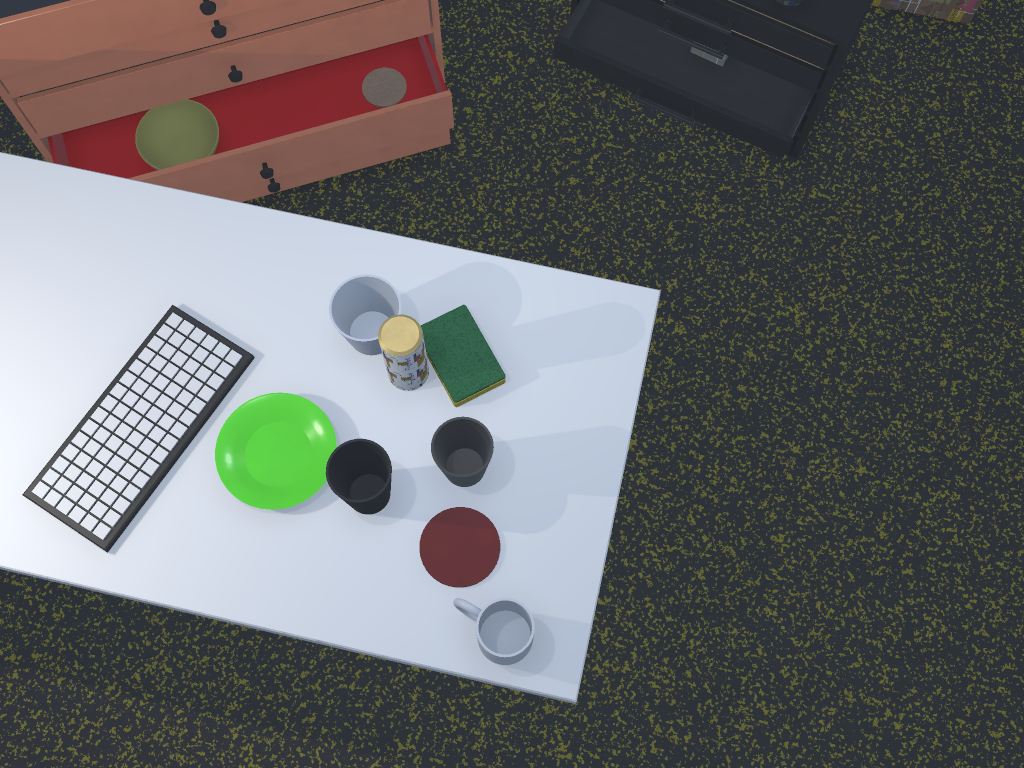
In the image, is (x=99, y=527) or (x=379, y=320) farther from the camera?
(x=379, y=320)

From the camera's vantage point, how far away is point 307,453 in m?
1.530

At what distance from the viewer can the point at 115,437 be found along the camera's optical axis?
152.2 cm

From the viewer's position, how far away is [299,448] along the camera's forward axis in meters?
1.532

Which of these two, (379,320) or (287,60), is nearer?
(379,320)

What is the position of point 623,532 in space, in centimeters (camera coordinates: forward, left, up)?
(242.9, -22.2, -29.5)

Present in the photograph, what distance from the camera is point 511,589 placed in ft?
4.853

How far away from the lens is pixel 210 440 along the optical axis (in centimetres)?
153.9

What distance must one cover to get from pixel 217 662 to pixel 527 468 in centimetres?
109.0

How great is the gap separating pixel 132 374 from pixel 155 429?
81 millimetres

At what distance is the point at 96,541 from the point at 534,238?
1379 mm

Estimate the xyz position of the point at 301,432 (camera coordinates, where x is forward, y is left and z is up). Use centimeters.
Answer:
(153.9, 26.5, -6.1)

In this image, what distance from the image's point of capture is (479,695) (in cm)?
232.5

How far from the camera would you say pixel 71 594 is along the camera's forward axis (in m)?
2.385

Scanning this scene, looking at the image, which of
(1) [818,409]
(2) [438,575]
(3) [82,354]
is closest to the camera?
(2) [438,575]

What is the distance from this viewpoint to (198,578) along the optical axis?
1482 millimetres

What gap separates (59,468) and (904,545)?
5.359ft

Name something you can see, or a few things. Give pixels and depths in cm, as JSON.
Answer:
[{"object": "cup", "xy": [360, 475], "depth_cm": 151.9}]
